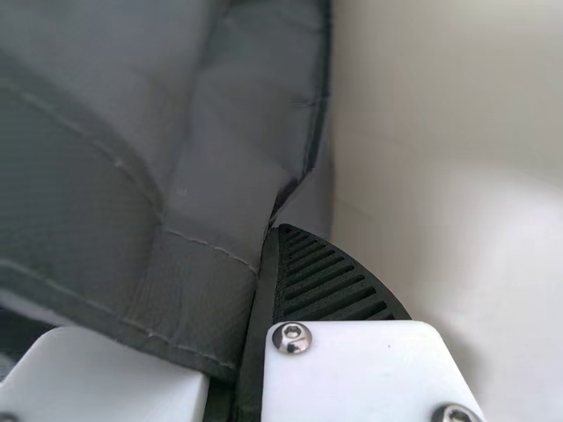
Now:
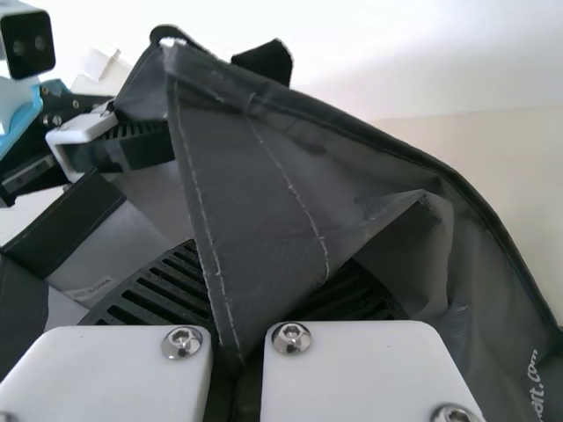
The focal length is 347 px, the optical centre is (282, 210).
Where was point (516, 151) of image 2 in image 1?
out of view
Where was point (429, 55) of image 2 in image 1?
out of view
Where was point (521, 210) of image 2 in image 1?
out of view
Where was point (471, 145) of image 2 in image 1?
out of view
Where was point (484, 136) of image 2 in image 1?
out of view
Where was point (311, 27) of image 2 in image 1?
out of view
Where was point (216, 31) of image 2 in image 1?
out of view
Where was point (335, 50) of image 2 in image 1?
out of view
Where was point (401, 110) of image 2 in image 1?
out of view
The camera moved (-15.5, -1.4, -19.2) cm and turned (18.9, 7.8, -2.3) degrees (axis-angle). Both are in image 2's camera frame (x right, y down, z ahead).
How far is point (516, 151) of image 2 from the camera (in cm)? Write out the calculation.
Match in image 1: out of view, so can't triangulate
Estimated depth: about 41.1 cm
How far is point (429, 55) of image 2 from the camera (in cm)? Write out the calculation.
Match in image 1: out of view, so can't triangulate
Estimated depth: about 40.4 cm
